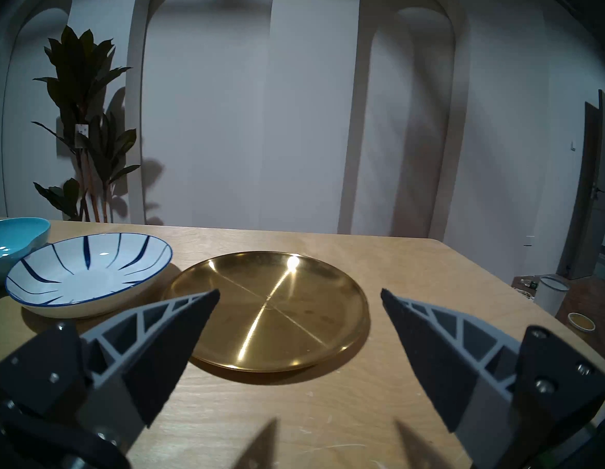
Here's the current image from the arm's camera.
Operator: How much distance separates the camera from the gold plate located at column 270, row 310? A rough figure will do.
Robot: The depth of the gold plate located at column 270, row 310 is 28 cm.
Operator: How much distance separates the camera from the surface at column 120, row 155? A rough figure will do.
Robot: The depth of the surface at column 120, row 155 is 128 cm.
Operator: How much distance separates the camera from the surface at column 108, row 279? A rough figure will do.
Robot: The depth of the surface at column 108, row 279 is 29 cm.
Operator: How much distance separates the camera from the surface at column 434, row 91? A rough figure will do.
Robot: The depth of the surface at column 434, row 91 is 162 cm.
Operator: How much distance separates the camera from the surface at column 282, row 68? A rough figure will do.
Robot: The depth of the surface at column 282, row 68 is 130 cm.
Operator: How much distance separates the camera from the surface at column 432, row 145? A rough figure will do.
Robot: The depth of the surface at column 432, row 145 is 174 cm.
